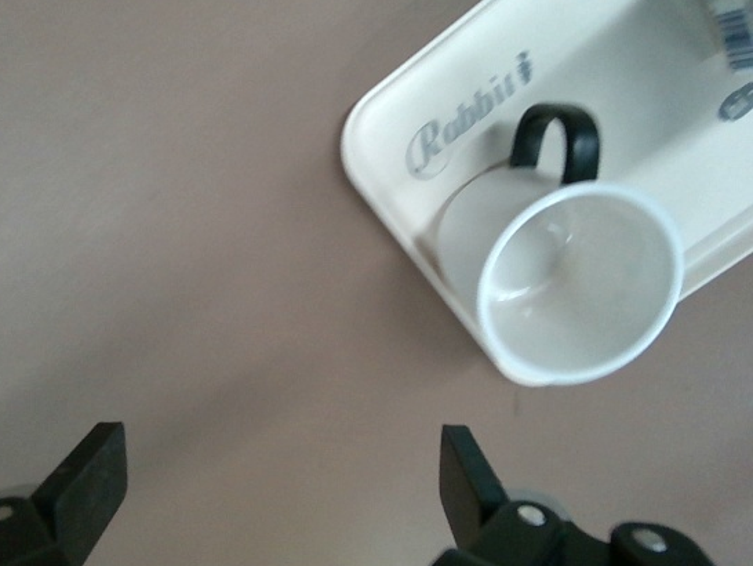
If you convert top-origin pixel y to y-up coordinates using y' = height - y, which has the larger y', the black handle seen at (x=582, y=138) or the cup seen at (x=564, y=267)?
The black handle
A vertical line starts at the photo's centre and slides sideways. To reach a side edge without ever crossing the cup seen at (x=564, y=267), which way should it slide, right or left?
Left
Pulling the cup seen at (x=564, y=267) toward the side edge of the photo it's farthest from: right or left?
Left
